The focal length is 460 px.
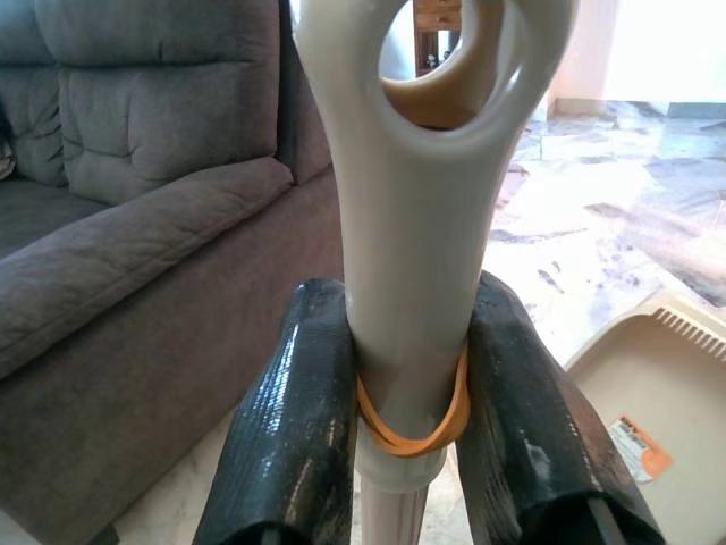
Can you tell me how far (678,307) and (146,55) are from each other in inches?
38.00

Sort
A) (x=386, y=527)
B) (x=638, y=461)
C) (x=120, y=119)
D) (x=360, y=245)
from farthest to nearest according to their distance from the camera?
(x=120, y=119) → (x=638, y=461) → (x=386, y=527) → (x=360, y=245)

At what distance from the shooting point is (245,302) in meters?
0.891

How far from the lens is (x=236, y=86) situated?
0.837m

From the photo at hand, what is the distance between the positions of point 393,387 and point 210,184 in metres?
0.825

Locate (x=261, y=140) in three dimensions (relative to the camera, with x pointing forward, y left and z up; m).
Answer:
(0.892, 0.202, 0.252)

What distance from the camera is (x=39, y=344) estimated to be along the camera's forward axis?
61.0 cm

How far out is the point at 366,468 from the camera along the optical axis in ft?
0.308

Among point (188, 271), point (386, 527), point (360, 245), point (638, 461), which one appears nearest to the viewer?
point (360, 245)

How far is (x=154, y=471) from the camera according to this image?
84.5cm

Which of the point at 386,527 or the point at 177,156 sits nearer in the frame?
the point at 386,527

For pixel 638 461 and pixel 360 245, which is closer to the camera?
pixel 360 245

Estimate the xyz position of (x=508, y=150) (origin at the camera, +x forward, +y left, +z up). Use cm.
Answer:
(6.5, -2.0, 1.7)

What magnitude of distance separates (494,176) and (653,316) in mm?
536

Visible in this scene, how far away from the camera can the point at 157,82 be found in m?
0.897

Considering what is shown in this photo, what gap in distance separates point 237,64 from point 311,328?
2.871 ft

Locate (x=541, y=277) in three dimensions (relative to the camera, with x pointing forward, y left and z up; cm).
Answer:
(133.9, -50.4, -1.7)

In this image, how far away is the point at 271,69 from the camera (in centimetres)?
86.4

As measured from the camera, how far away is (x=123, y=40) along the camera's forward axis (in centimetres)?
90.5

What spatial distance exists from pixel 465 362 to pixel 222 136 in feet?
2.884

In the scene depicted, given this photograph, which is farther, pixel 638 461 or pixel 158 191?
pixel 158 191

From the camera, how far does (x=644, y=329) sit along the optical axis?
517 millimetres

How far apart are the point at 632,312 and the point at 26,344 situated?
0.741m
